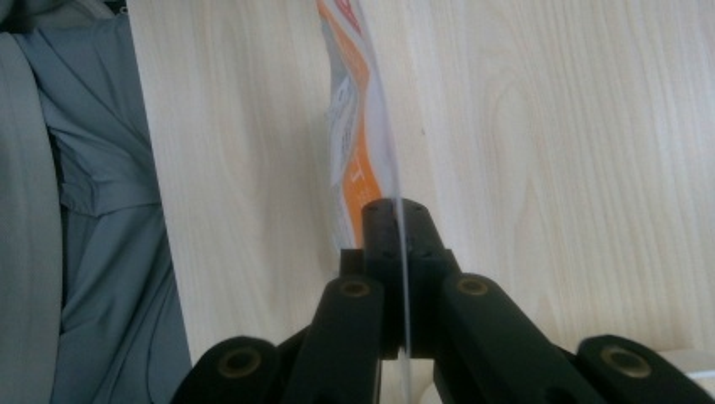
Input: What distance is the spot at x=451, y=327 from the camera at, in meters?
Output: 0.064
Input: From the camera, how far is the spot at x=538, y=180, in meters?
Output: 0.270
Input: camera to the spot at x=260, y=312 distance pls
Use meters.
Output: 0.259
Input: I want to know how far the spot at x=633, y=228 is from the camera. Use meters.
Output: 0.274
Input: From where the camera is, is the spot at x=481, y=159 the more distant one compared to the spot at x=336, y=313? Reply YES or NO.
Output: YES
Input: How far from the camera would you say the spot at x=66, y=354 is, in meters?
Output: 0.287
